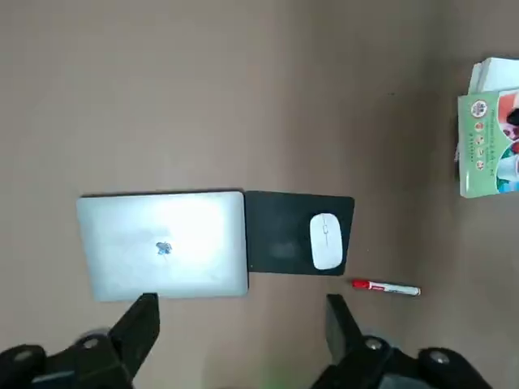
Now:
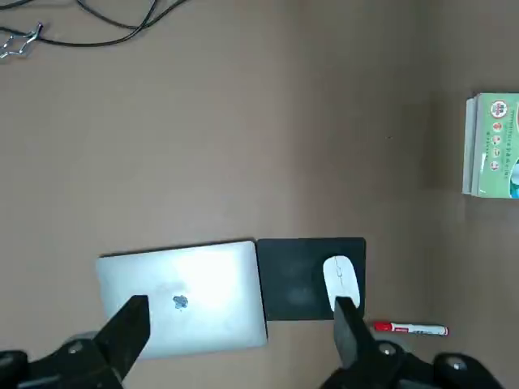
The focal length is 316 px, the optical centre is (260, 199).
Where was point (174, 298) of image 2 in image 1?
[158, 244]
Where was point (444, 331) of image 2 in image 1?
[417, 292]
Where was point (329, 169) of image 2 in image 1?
[326, 124]
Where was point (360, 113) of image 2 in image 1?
[365, 67]
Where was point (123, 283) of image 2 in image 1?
[105, 225]
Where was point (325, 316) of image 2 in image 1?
[308, 271]
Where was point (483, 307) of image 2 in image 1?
[456, 272]
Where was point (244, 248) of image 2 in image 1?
[232, 199]
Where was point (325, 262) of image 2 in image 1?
[312, 218]
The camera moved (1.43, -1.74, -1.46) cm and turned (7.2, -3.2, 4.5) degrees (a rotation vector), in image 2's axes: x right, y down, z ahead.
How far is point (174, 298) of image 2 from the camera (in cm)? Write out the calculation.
Match in image 1: (158, 244)
Lens distortion: small
Without the rotation = (158, 244) rotated by (-7.2, 3.2, -4.5) degrees = (180, 292)
Parallax in x = 180 - 174 = 6 px, too small to triangulate
Depth ≈ 60.1 cm
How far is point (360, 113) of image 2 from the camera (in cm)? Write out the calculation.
Match in image 1: (365, 67)
Lens distortion: small
Without the rotation = (365, 67) rotated by (-7.2, 3.2, -4.5) degrees = (371, 101)
Parallax in y = 101 - 113 = -12 px
Pixels from centre = 101 - 199 = -98 px
Depth = (focal length × move down - pixels from centre × move ahead) / parallax = (316 × (-1.74) - (-98) × (-1.46)) / (-12) = (-549.84 - 143.08) / (-12) = -692.92 / (-12) = 57.7 cm
